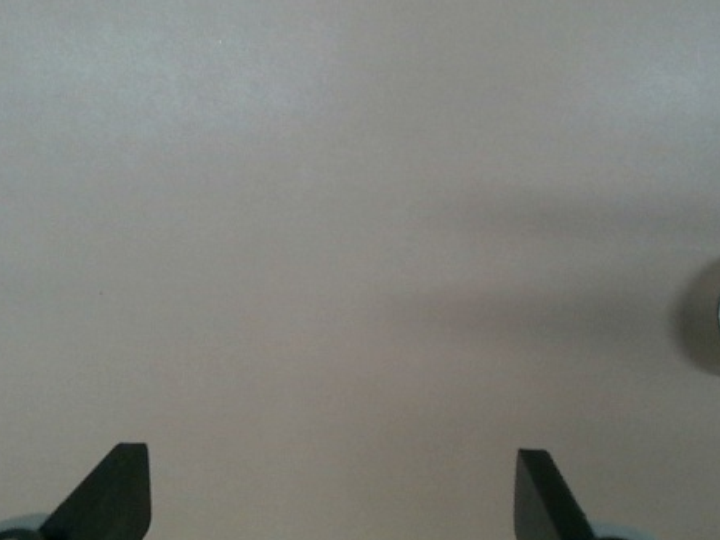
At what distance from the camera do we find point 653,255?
1.859ft

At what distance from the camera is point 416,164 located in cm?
55.5

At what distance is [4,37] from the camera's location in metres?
0.539

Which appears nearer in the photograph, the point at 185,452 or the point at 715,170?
the point at 715,170

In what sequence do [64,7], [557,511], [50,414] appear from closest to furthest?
[557,511], [64,7], [50,414]

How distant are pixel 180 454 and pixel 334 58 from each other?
0.405m

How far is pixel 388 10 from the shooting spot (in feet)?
1.729

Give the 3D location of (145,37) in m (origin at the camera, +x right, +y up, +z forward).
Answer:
(-0.187, 0.203, 0.537)

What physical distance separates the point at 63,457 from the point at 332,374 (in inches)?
11.12

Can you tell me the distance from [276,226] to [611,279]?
314 millimetres

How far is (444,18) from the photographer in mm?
528

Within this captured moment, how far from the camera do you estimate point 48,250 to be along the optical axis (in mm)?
579

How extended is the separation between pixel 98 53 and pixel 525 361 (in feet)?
1.566

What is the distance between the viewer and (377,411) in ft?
1.983

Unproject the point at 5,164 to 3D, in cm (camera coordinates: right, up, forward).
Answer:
(-32.1, 9.6, 56.3)

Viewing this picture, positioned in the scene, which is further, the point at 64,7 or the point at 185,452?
the point at 185,452

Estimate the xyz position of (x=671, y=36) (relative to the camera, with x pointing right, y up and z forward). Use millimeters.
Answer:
(271, 204, 526)

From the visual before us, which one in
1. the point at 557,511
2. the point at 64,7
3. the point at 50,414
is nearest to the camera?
the point at 557,511

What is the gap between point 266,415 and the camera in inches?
23.93

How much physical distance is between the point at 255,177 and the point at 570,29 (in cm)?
30.5

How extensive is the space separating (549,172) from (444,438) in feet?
0.892

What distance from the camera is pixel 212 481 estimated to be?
2.048 ft

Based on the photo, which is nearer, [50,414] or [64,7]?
[64,7]
